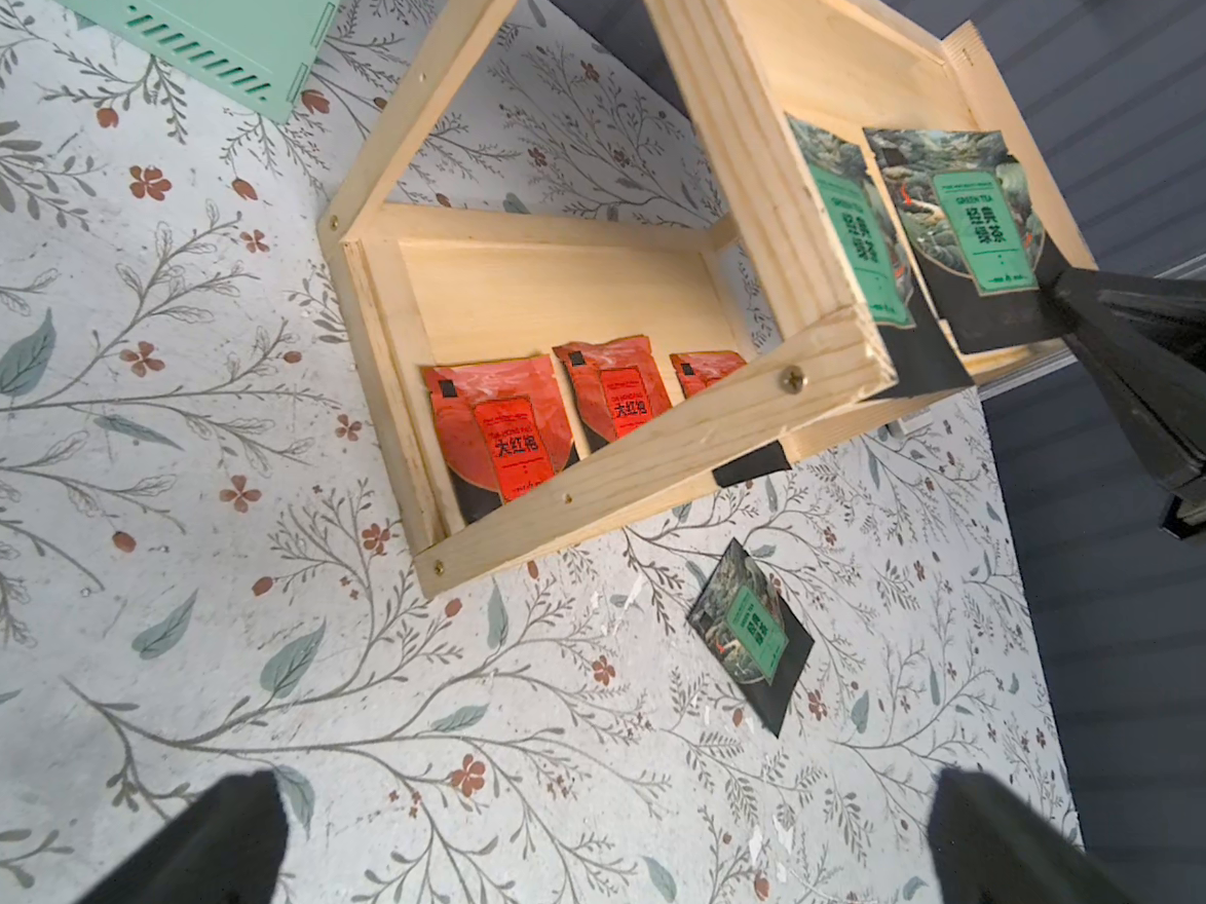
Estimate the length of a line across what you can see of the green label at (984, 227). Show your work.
True size ≈ 5.5 cm
Endpoints: (959, 171), (1012, 290)
Size in the image = sqrt((1012 - 959)^2 + (290 - 171)^2) = 130 px
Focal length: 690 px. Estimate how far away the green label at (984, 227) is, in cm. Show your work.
Depth = focal length * true size / size in the image = 690 * 5.5 / 130 = 29.2 cm
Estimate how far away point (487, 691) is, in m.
0.32
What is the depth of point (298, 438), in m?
0.30
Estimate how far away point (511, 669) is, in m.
0.33
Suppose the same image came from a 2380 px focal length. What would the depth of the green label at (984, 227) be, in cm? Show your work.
Depth = focal length * true size / size in the image = 2380 * 5.5 / 130 = 100.7 cm
